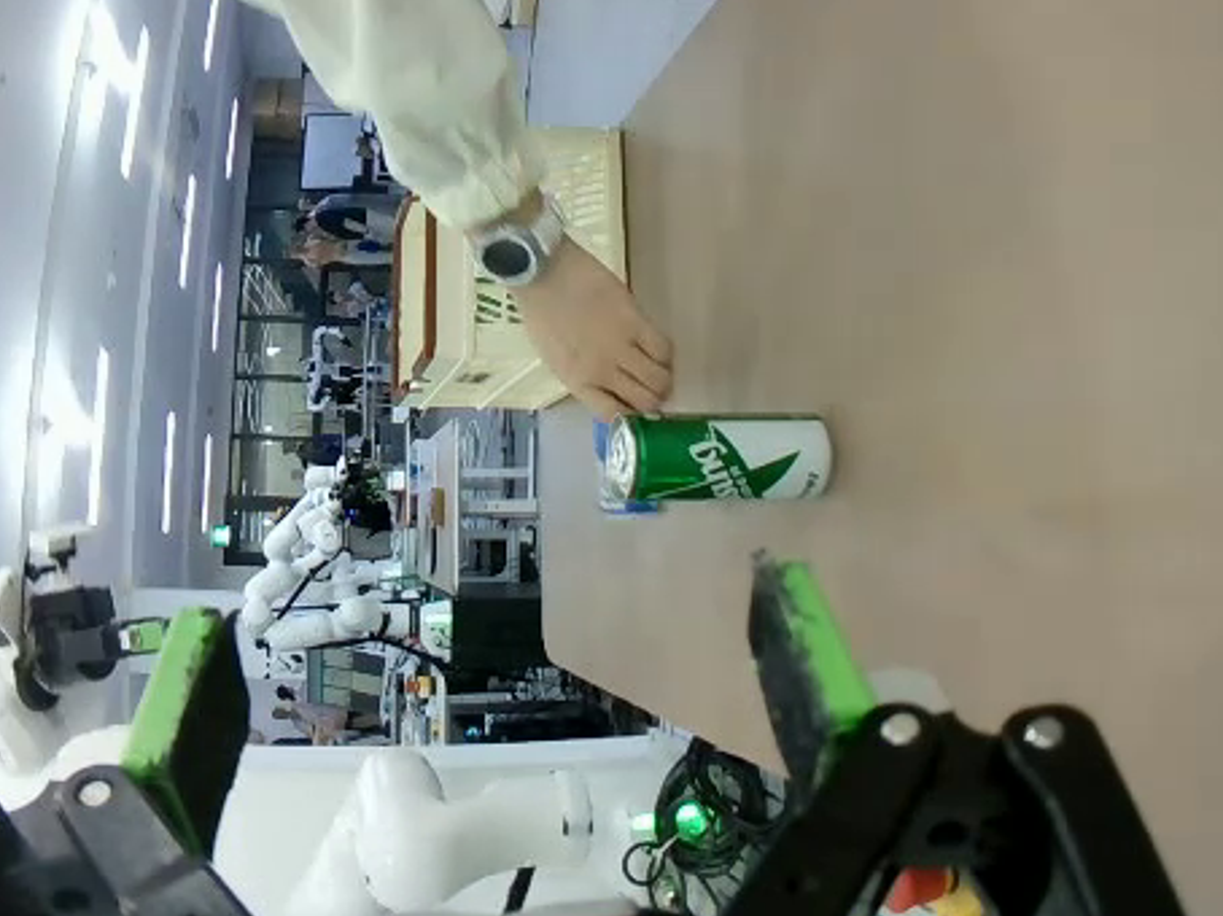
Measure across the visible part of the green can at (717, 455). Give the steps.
Physical span ≈ 5.0 cm
Opposite edges: (717, 416), (717, 499)
Span in the image = 499 - 416 = 83 px
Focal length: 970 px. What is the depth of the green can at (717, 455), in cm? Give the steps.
Distance = focal length * physical span / span in the image = 970 * 5.0 / 83 = 58.4 cm
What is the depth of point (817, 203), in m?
0.607
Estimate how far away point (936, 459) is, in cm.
47.1
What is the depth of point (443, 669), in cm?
263.0
